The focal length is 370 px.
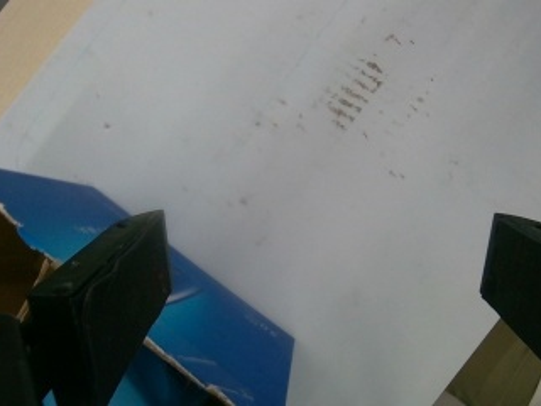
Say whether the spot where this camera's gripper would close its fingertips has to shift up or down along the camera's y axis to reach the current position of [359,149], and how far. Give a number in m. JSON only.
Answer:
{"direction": "up", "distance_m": 0.058}

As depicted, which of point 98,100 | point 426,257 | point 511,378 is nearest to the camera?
point 426,257

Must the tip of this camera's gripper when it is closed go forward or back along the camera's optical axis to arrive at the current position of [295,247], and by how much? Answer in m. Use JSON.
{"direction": "forward", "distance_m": 0.236}

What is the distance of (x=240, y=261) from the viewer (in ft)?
1.157

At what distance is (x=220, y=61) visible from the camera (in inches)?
14.31

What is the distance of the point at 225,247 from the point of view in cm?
35.5

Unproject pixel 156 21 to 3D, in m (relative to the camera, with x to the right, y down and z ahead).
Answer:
(-0.113, -0.182, 0.371)

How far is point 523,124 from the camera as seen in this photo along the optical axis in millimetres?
335

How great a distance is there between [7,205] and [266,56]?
0.822ft

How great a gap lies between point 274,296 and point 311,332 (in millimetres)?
48

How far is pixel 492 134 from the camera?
337 millimetres

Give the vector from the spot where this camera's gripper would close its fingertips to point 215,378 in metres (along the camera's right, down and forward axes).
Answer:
(-0.044, 0.084, 0.081)

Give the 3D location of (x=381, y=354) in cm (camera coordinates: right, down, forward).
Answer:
(10.4, 14.2, 33.7)

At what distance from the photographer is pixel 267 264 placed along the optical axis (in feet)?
1.149

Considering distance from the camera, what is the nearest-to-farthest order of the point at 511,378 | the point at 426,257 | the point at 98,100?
the point at 426,257, the point at 98,100, the point at 511,378

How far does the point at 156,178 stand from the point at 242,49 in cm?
15.2

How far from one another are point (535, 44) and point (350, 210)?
240mm

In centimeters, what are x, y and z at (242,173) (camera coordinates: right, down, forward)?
(-2.6, -2.8, 35.6)

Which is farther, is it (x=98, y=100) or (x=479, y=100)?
(x=98, y=100)

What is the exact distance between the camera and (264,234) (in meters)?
0.352

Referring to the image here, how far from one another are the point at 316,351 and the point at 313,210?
0.434ft

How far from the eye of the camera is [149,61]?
37.0cm

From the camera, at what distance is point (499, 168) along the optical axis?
1.099ft

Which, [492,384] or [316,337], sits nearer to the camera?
[316,337]

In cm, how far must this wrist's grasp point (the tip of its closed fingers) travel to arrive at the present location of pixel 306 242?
23.8

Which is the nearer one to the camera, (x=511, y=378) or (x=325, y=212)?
(x=325, y=212)

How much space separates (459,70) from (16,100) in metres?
0.440
